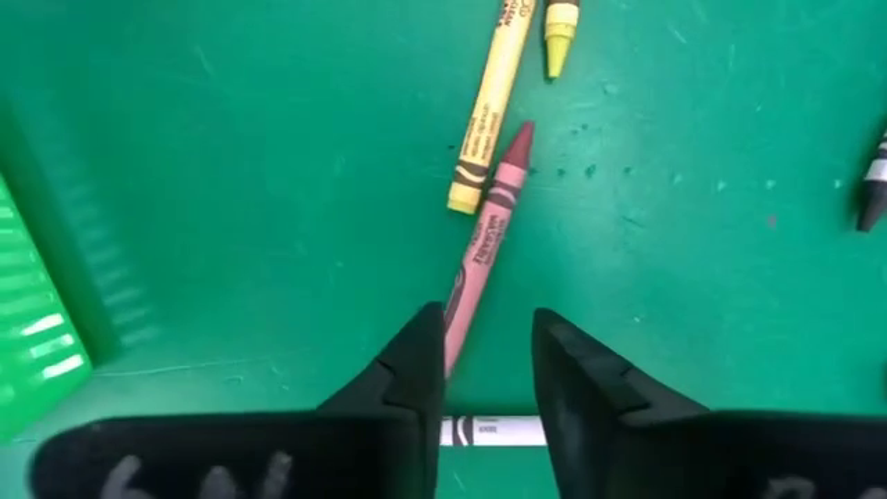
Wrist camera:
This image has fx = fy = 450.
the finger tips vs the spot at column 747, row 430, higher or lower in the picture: higher
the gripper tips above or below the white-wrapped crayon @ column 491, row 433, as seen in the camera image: above
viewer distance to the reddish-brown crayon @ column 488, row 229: 5 inches
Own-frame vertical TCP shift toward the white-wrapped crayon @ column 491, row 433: down
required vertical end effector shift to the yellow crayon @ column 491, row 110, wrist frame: up: 2 inches
